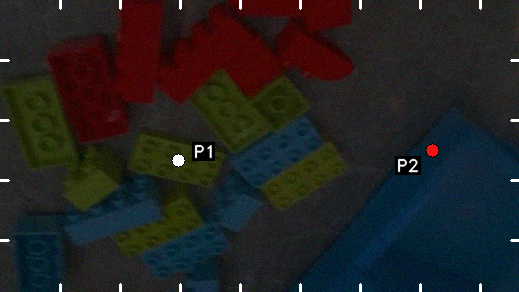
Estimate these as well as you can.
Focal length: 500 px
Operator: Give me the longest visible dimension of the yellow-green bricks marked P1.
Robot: about 0.065 meters
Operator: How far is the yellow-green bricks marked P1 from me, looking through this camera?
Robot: about 0.359 meters
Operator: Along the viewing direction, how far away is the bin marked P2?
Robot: about 0.369 meters
